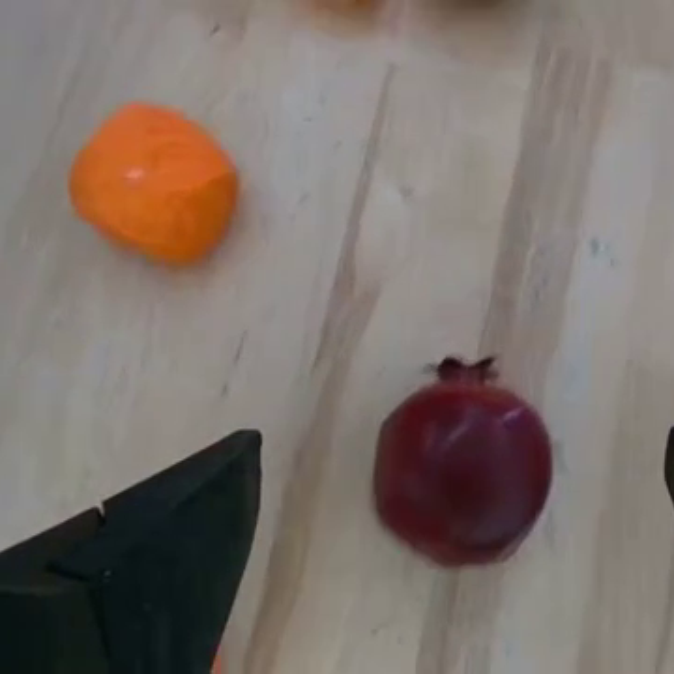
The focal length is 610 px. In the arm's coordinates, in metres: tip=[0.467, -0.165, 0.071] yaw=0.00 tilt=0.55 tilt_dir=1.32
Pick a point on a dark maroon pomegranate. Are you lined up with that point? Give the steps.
Dark maroon pomegranate: pixel (459, 467)
Where the gripper would land: (428, 450)
Gap right in the picture ≈ 0.007 m
Gap up in the picture ≈ -0.004 m
Picture right, in the arm's axes = (cos(yaw), sin(yaw)) = (cos(0.00), sin(0.00)) = (1.000, 0.000)
Picture up, in the arm's axes = (-sin(yaw), cos(yaw)) = (0.000, 1.000)
Move = gap right × picture right + gap up × picture up = 0.007 × (1.000, 0.000) + (-0.004) × (0.000, 1.000) = (0.007, -0.004) m
New position = tip + move = (0.467, -0.165) + (0.007, -0.004) = (0.474, -0.169) m
Length of the move = √(0.007² + (-0.004)²) = 0.008 m
Lined up (within 0.02 m)? 0.008 < 0.02, so yes
